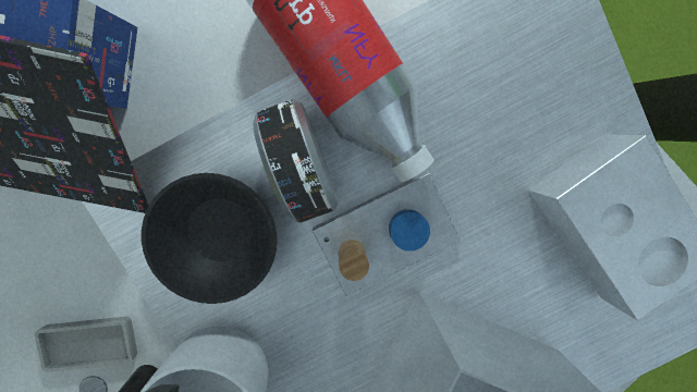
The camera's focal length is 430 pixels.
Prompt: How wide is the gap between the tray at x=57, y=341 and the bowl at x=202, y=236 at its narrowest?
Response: 0.066 meters

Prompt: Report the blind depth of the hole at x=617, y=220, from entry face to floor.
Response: 0.004 meters

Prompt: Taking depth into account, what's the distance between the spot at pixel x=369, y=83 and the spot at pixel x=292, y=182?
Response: 0.082 meters

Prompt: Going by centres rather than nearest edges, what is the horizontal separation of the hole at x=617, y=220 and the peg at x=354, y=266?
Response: 0.201 meters

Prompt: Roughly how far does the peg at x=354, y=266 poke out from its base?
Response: 0.036 meters

